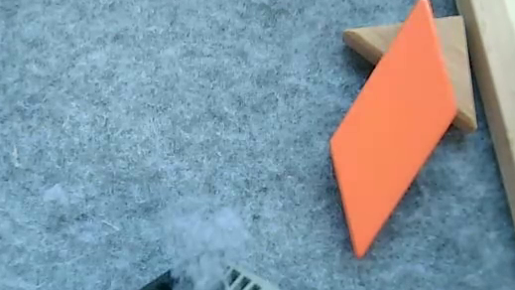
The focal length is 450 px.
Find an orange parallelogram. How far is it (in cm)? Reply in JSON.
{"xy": [393, 126], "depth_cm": 11.6}
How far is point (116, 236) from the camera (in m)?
0.132
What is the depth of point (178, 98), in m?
0.137
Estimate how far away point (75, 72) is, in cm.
14.0
